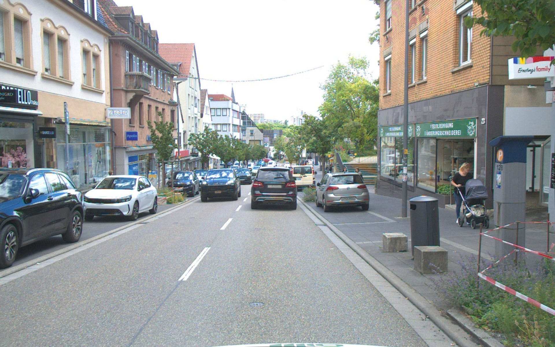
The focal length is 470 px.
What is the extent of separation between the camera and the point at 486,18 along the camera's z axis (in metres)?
3.78

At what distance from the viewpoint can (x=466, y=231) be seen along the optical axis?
11.4 metres

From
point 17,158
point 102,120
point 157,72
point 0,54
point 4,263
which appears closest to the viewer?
point 4,263

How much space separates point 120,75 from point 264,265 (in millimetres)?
24347

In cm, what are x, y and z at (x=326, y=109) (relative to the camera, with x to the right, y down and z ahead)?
(648, -847, 6762)

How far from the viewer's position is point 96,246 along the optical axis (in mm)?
10673

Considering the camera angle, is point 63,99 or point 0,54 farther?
point 63,99

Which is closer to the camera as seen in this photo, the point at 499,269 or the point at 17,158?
the point at 499,269

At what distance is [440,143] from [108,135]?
1809cm

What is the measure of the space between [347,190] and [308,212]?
2.01 meters

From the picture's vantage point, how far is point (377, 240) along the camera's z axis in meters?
10.7

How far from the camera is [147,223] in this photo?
15.7 meters

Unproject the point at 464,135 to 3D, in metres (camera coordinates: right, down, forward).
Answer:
(6.00, -1.09, 15.40)

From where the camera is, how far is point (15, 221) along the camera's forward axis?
8015mm

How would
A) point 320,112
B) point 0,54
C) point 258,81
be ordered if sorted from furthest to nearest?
1. point 320,112
2. point 258,81
3. point 0,54

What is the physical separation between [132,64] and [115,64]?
8.23 ft

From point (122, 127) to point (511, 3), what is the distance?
2846 cm

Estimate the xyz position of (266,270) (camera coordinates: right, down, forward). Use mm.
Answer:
(-249, 1527, 7479)

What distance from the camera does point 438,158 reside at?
67.1 ft

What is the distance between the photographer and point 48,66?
1974 cm

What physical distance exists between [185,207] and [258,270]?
15.8 m

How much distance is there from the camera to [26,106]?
17.2 metres

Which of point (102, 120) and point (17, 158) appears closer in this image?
point (17, 158)
